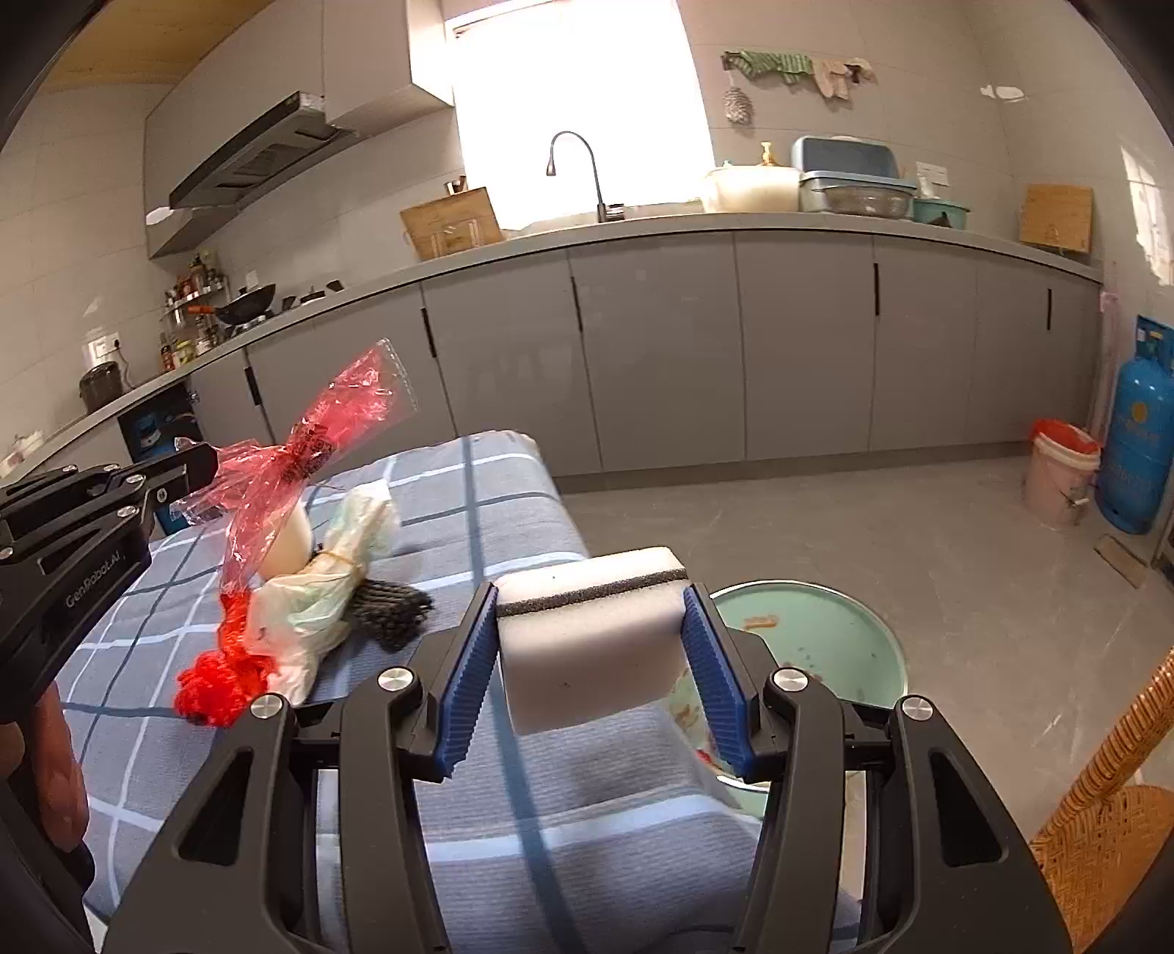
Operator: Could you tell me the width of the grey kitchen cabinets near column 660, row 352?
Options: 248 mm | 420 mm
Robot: 420 mm
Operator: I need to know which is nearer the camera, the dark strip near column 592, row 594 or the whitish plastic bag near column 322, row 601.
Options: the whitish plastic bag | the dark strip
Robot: the dark strip
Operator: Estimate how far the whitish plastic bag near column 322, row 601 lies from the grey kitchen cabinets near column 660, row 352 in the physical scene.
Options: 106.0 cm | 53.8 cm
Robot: 106.0 cm
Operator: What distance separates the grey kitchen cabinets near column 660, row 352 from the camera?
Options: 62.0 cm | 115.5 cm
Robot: 115.5 cm
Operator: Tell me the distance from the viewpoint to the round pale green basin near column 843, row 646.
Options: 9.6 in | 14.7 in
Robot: 14.7 in
